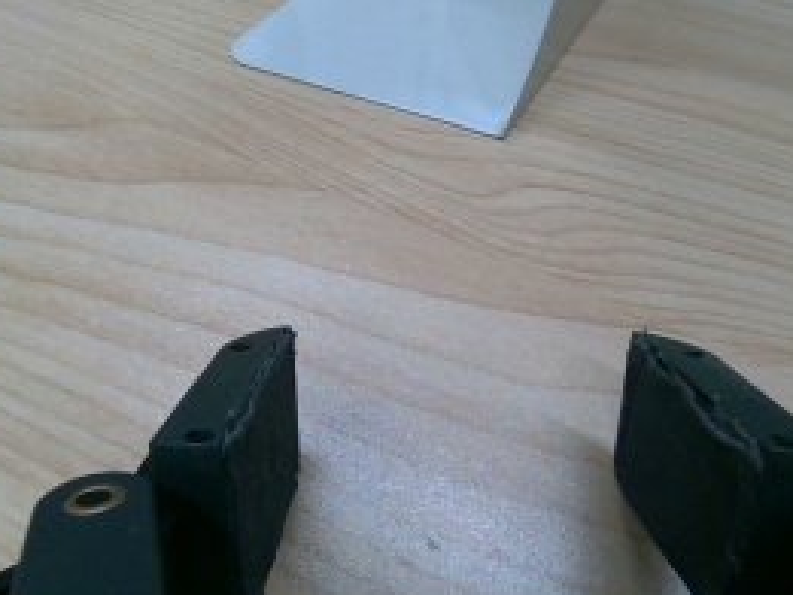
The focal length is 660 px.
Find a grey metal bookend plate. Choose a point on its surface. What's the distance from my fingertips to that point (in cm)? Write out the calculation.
Where the fingertips would meet: at (458, 399), depth: about 11.2 cm
Grey metal bookend plate: at (448, 59), depth: about 18.0 cm
Ahead = object depth - fingertip depth = 18.0 - 11.2 = 6.8 cm
Right of the fingertips: about 0.3 cm
Down from the fingertips: about -8.9 cm
Distance = sqrt(ahead^2 + right^2 + down^2) = sqrt(6.8^2 + 0.3^2 + (-8.9)^2) = 11.2 cm
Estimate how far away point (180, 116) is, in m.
0.164
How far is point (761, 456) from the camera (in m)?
0.066
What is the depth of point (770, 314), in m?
0.129
